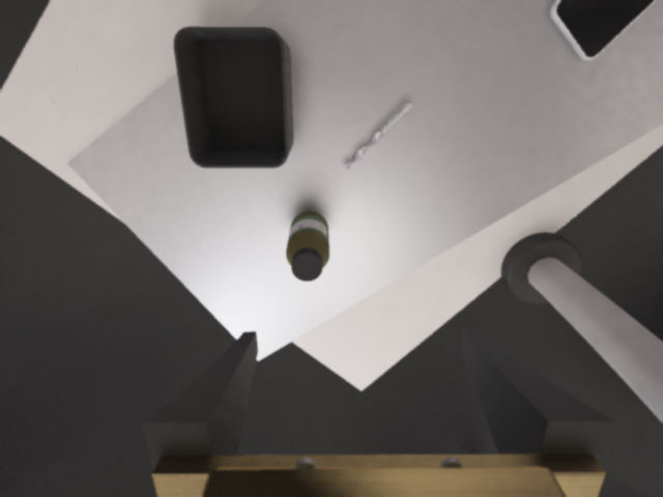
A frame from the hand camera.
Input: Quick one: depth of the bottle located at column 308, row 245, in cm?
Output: 36.7
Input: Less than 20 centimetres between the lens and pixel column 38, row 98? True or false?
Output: False.
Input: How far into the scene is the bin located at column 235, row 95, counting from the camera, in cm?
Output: 38.7
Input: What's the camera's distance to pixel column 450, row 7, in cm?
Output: 36.3
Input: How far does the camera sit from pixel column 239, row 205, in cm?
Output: 43.7
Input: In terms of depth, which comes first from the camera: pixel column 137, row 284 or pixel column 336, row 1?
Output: pixel column 336, row 1
